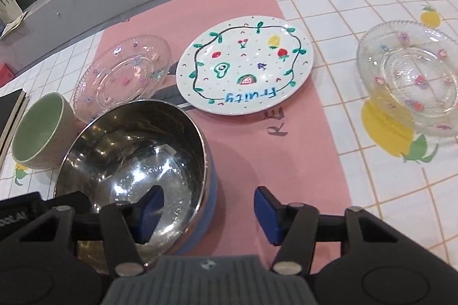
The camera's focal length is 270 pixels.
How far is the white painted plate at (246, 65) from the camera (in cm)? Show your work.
Physical size ≈ 14.7 cm
Edges: (175, 80), (313, 51)
Size in pixels = sqrt((313 - 175)^2 + (80 - 51)^2) = 141 px
Depth = focal length * physical size / size in pixels = 270 * 14.7 / 141 = 28.1 cm
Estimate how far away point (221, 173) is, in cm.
22.5
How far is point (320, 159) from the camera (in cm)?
20.3
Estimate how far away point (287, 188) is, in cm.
20.0
